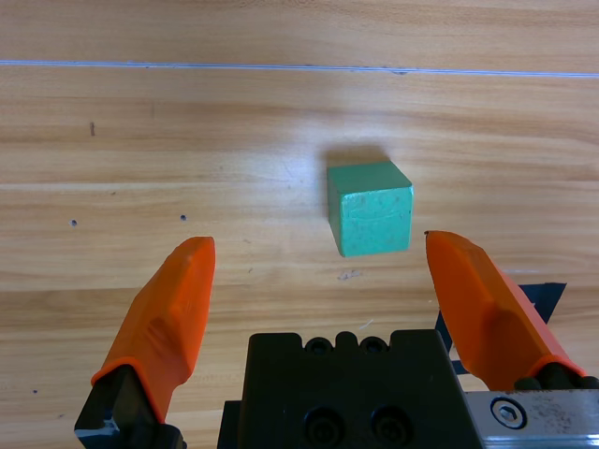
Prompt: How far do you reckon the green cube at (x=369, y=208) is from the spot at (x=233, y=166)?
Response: Estimated: 0.085 m.

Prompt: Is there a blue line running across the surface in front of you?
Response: Yes, a thin blue line runs across the surface.

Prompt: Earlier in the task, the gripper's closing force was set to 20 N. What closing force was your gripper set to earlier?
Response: My gripper's closing force was set to 20 N.

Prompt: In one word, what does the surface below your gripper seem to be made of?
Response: Wood

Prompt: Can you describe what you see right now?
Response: I see a green cube on a wooden surface between my two open orange fingertips, with a thin blue line running across the far side.

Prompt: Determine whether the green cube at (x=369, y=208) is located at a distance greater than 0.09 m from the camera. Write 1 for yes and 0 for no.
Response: 1

